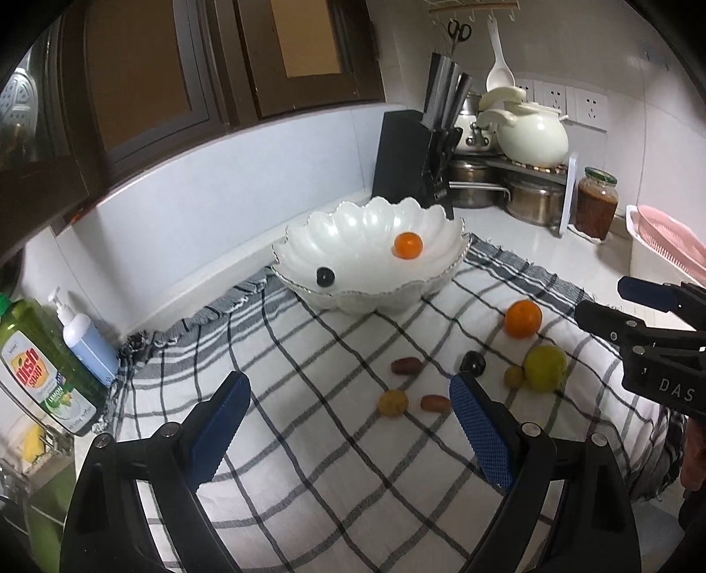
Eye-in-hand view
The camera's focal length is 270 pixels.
> How far is the surface at (383,99) from where the picture was taken?
approx. 57 centimeters
> How far does the surface at (373,498) lie from the point of view of this shot?
approx. 18 centimeters
> What depth does the camera see the surface at (551,426) at?
approx. 18 centimeters
> How do the surface at (290,399) and the surface at (360,321) compare, which is closer to the camera?
the surface at (290,399)
